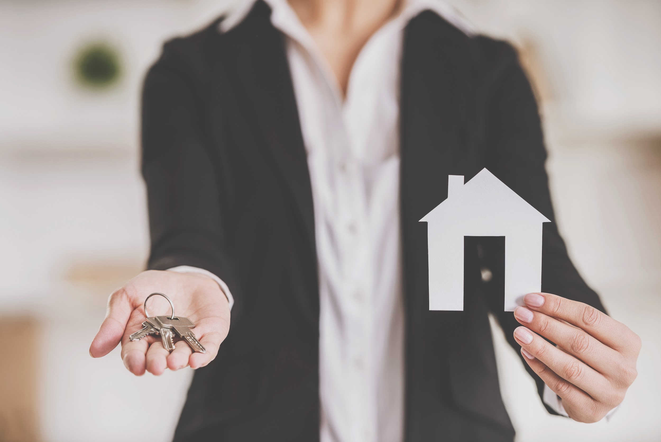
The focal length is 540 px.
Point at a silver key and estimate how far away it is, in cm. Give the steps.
Pixel: (182, 330)
Edges: (156, 316), (205, 349)
Apparent size = √((205 - 156)² + (349 - 316)²) = 59 px
Physical size ≈ 4.2 cm
Depth = focal length × physical size / apparent size = 540 × 4.2 / 59 = 38.4 cm
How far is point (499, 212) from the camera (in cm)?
42.1
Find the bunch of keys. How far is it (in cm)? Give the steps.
Pixel: (168, 329)
Edges: (145, 321), (205, 349)
Apparent size = √((205 - 145)² + (349 - 321)²) = 66 px
Physical size ≈ 4.8 cm
Depth = focal length × physical size / apparent size = 540 × 4.8 / 66 = 39.3 cm
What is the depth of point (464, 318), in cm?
55.4
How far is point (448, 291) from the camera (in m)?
0.427
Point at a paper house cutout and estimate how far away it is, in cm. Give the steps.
Pixel: (482, 220)
Edges: (456, 309), (502, 183)
Apparent size = √((502 - 456)² + (309 - 183)²) = 134 px
Physical size ≈ 10.4 cm
Depth = focal length × physical size / apparent size = 540 × 10.4 / 134 = 41.9 cm
